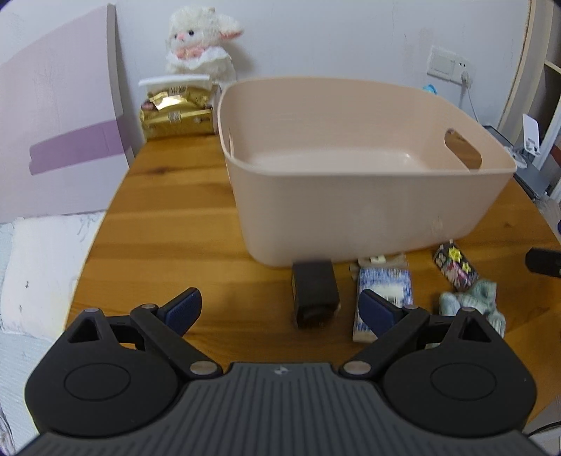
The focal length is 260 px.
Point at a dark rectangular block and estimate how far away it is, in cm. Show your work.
Location: (315, 296)
Edges: (293, 295), (338, 292)
Size in pixels = √((338 − 293)² + (295 − 292)²) = 45 px
True size ≈ 3.4 cm
Depth = focal length × true size / size in pixels = 260 × 3.4 / 45 = 19.6 cm
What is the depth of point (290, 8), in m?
0.42
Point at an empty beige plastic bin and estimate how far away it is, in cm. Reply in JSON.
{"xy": [351, 210], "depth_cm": 17.4}
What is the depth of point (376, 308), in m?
0.12
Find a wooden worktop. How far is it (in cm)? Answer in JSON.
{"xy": [168, 225], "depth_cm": 27.7}
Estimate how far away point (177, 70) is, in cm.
40.5
